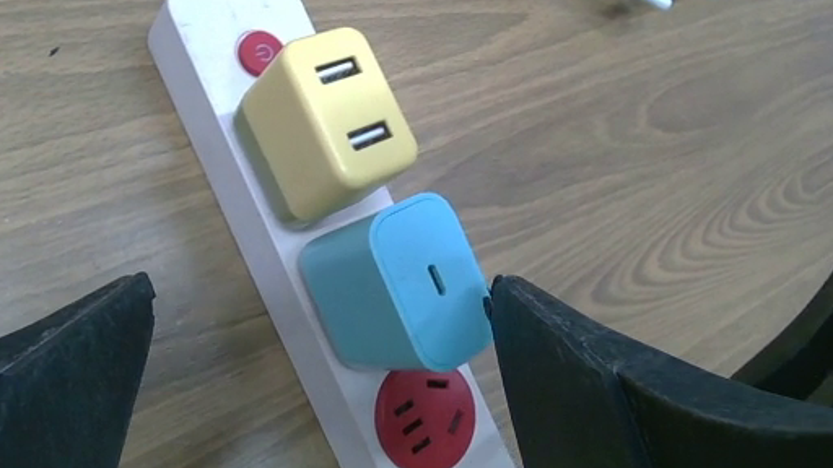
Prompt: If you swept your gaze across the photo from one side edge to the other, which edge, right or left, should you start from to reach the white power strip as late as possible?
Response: right

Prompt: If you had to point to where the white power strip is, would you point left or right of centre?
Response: left

